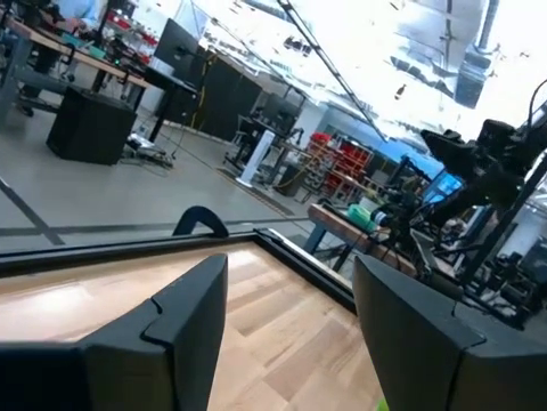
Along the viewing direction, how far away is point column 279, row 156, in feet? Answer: ~17.8 feet
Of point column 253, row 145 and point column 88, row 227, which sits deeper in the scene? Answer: point column 253, row 145
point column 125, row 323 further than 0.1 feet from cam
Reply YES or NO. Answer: YES
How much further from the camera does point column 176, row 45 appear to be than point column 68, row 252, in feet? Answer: ~13.1 feet
